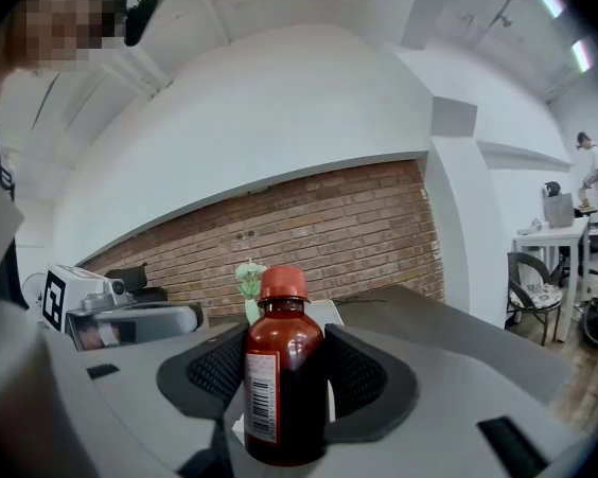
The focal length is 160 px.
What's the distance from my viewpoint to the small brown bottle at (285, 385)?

approx. 3.0 in

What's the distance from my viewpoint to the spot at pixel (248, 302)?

approx. 26.3 in

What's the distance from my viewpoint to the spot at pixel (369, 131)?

approx. 28.6 in

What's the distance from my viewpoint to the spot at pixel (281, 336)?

approx. 3.4 in

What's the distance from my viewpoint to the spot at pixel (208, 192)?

approx. 30.4 in

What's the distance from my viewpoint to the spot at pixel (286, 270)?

approx. 4.1 in

